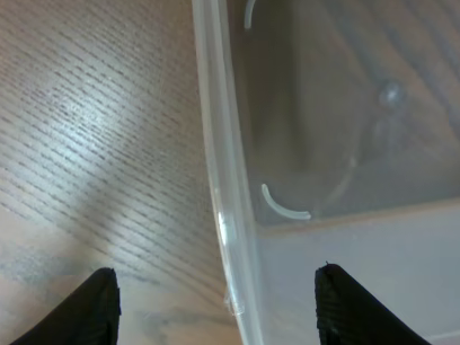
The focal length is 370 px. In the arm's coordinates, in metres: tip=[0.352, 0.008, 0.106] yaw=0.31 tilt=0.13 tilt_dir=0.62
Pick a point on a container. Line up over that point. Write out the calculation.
Container: pixel (396, 91)
Spot straight below the gripper: (207, 129)
Error right in the picture: about 0.105 m
Error up in the picture: about 0.020 m
Picture right, in the arm's axes = (cos(yaw), sin(yaw)) = (cos(0.31), sin(0.31)) = (0.952, 0.305)
Picture up, in the arm's axes = (-sin(yaw), cos(yaw)) = (-0.305, 0.952)
Move = error right * picture right + error up * picture up = 0.105 * (0.952, 0.305) + 0.020 * (-0.305, 0.952) = (0.094, 0.051) m
New position = tip + move = (0.352, 0.008) + (0.094, 0.051) = (0.446, 0.059) m
Distance to move = sqrt(0.094^2 + 0.051^2) = 0.107 m
Already lined up (within 0.02 m)? 0.107 >= 0.02, so no
